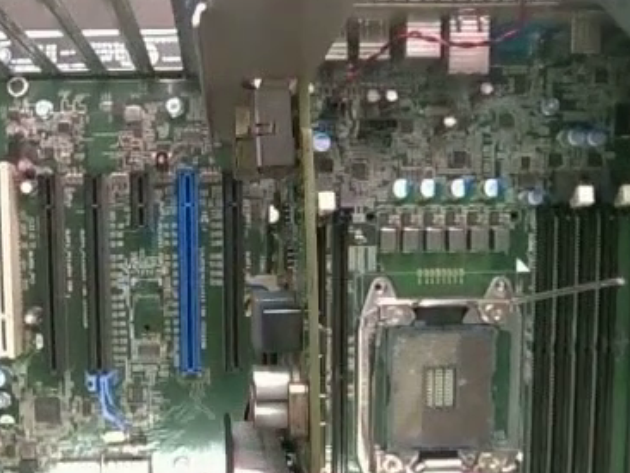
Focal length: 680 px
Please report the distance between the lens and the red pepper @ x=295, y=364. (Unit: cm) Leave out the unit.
not found
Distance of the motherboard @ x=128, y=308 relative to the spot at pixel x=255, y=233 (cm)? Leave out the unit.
6.7
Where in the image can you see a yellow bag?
yellow bag not found
